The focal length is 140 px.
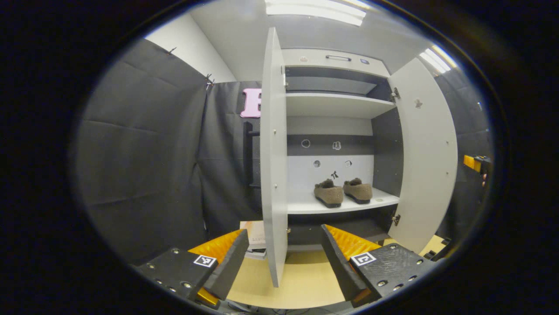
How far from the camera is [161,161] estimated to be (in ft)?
2.001

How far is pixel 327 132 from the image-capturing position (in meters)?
0.704

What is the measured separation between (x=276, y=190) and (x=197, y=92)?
3.908 ft

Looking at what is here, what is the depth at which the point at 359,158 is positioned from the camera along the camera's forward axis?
68.2 centimetres

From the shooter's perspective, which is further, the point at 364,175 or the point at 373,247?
the point at 364,175

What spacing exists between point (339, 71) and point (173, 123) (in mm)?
1012

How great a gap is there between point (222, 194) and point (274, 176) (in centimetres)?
93.0

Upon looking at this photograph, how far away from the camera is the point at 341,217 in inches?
25.21

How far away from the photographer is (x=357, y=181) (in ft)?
1.720

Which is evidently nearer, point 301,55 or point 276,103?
point 276,103

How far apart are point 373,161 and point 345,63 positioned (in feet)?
1.979

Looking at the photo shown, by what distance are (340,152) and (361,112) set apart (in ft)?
0.891

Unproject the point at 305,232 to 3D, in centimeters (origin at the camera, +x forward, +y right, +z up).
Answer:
(55.8, 12.1, -38.4)

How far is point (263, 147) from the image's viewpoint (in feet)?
0.624

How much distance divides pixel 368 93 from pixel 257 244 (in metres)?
1.115

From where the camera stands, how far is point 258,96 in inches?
44.89

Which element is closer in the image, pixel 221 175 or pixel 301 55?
pixel 301 55

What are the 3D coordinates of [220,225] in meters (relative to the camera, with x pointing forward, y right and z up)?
(0.974, -0.494, -0.628)

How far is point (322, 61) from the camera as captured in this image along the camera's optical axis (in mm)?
434

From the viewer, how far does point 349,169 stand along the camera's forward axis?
2.265ft

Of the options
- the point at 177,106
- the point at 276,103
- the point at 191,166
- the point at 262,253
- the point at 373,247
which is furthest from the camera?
the point at 191,166

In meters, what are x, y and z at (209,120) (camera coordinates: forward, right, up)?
(1.019, -0.583, 0.372)

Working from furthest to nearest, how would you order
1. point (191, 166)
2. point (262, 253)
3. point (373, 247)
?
point (191, 166) → point (262, 253) → point (373, 247)
